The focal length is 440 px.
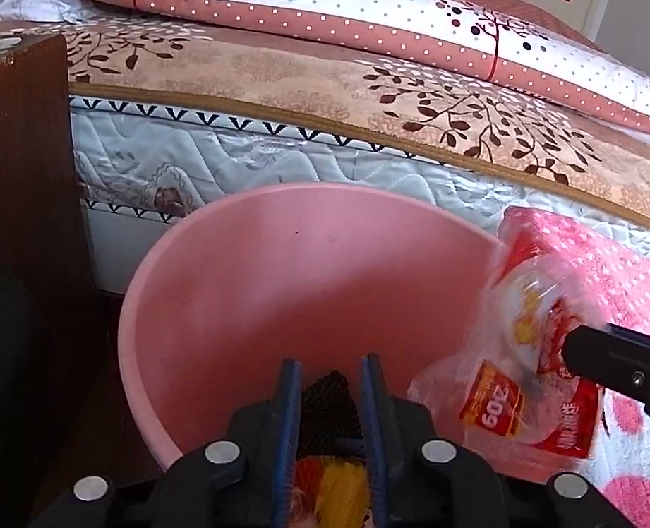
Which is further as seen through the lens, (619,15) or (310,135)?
(619,15)

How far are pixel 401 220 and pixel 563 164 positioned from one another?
0.357 metres

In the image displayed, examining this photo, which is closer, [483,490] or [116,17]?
[483,490]

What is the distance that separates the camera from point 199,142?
1.676ft

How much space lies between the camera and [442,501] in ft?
0.226

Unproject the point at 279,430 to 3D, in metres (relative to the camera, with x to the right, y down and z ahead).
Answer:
(-0.010, 0.035, 0.086)

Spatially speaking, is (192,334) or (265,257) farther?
(265,257)

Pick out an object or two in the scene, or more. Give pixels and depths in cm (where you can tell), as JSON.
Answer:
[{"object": "clear snack packet", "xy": [526, 379]}, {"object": "pink basin", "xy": [159, 287], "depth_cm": 19.0}, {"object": "bed", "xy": [399, 104], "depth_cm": 50.8}]

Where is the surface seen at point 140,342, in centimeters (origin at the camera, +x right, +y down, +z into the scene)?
(-7.3, 3.1, 16.1)

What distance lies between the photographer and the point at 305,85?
1.640 ft

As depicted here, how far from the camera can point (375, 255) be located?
0.295m

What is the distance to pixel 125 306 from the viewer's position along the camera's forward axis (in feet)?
0.545

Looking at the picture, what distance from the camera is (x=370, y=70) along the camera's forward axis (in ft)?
1.859

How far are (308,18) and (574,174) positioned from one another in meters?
0.461

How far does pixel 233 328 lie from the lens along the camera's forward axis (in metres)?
0.273

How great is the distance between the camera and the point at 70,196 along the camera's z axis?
500mm

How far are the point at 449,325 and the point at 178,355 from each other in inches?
6.84

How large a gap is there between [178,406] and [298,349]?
14.5 centimetres
